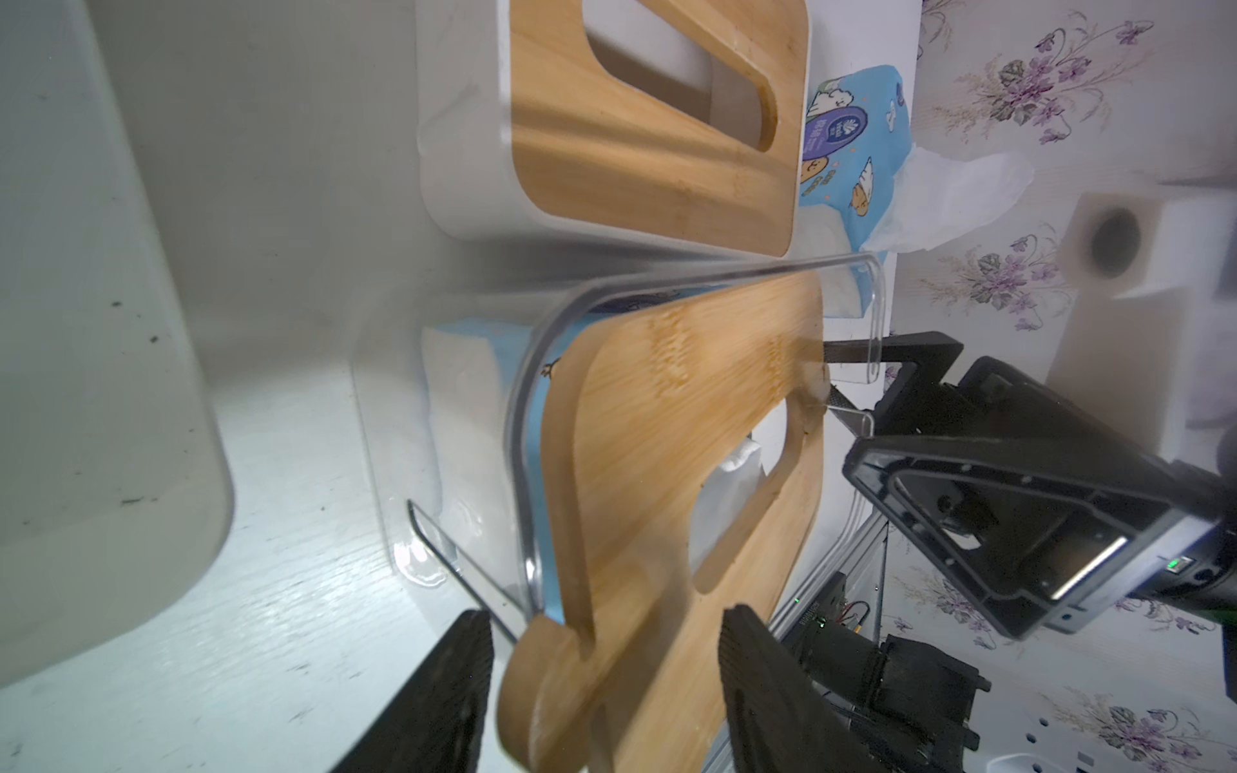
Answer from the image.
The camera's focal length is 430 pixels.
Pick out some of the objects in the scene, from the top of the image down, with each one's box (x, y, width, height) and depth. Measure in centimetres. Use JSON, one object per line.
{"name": "white tissue box", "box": [416, 0, 394, 256], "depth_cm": 11.6}
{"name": "blue tissue pack", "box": [799, 65, 114, 248], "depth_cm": 28.0}

